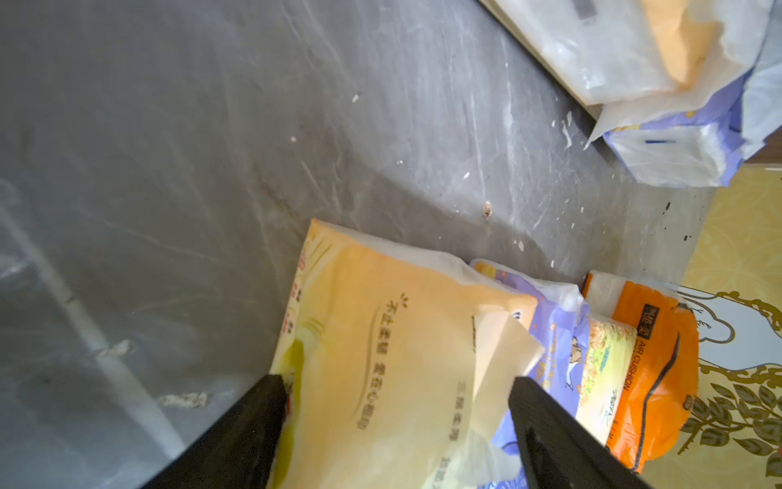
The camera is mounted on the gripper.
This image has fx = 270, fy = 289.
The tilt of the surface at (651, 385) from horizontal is 35 deg.
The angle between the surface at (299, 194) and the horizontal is 0 deg.
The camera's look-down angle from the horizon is 54 deg.
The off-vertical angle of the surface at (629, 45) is 3 deg.
